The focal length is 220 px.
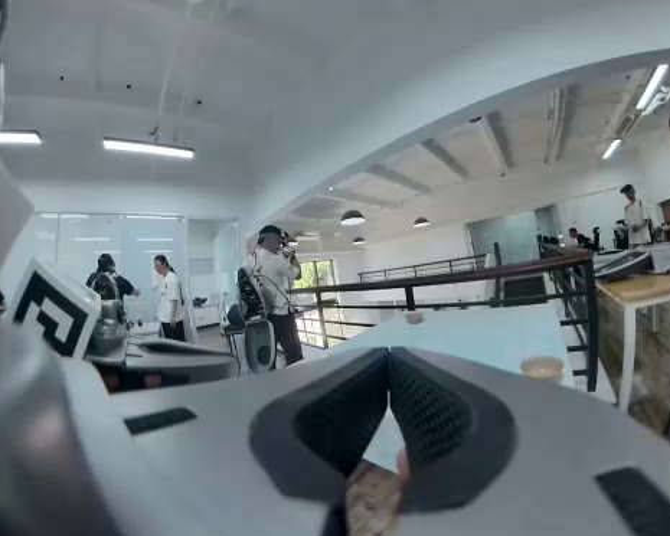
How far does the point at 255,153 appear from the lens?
3.778 meters

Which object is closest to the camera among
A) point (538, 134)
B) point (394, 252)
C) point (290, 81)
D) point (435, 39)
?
point (435, 39)

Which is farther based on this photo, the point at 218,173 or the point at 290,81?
the point at 218,173

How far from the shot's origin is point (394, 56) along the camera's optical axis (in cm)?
142.4

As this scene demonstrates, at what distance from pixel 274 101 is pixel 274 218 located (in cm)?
180.8

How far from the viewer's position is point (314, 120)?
2.373 meters

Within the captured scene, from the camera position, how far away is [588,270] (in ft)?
2.295

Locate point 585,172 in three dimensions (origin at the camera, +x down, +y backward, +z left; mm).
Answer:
(-2239, -2770, -6031)

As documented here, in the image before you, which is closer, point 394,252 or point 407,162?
point 407,162

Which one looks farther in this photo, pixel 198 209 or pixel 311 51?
pixel 198 209

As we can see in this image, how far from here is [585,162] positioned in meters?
2.704

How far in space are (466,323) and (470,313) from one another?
0.603 feet

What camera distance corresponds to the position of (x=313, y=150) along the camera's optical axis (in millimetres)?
2416

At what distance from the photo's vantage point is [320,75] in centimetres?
224.1

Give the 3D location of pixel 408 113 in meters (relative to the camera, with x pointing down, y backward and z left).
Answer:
(-1.237, -1.403, -0.535)

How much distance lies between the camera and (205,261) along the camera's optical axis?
154.71 inches

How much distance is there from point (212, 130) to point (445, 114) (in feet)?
11.882

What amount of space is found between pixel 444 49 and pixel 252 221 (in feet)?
12.480

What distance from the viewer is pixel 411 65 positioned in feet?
4.300

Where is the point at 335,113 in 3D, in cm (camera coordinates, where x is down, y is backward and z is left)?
(-170.0, -208.9, 7.4)

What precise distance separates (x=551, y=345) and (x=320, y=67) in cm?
348.6

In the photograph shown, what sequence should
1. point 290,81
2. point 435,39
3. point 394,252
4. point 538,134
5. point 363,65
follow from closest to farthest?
point 435,39 < point 363,65 < point 290,81 < point 538,134 < point 394,252

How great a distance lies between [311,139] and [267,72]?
116.3 centimetres
